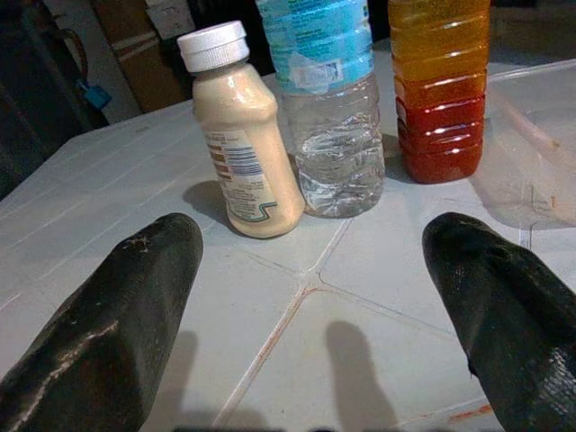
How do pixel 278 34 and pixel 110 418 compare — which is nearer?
pixel 110 418

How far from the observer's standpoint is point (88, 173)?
49.7 centimetres

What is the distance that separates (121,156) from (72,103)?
362 mm

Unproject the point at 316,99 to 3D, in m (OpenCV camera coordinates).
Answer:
(0.015, -0.068, 0.218)

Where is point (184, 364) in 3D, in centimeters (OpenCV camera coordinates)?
(-5.4, 7.6, 18.3)

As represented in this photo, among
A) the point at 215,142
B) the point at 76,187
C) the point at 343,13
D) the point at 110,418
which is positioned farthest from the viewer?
the point at 76,187

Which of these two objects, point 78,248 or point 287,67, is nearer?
point 287,67

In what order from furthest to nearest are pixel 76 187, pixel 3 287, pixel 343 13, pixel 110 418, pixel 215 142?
pixel 76 187
pixel 3 287
pixel 215 142
pixel 343 13
pixel 110 418

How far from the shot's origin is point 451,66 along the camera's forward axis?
230 millimetres

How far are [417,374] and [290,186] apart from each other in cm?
14.0

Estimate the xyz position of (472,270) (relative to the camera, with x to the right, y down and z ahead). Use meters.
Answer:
(0.038, 0.012, 0.077)

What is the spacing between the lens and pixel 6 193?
524 mm

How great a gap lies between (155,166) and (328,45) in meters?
0.313

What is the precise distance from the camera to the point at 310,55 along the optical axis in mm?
204

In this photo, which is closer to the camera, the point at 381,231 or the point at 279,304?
the point at 279,304

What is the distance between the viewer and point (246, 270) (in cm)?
23.6

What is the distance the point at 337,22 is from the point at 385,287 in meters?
0.145

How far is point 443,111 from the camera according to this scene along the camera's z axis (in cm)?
24.4

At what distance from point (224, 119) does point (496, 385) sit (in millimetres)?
187

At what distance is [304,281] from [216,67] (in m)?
0.132

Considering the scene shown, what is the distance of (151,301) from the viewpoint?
71 mm

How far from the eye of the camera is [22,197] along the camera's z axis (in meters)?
0.476

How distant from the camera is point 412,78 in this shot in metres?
0.238
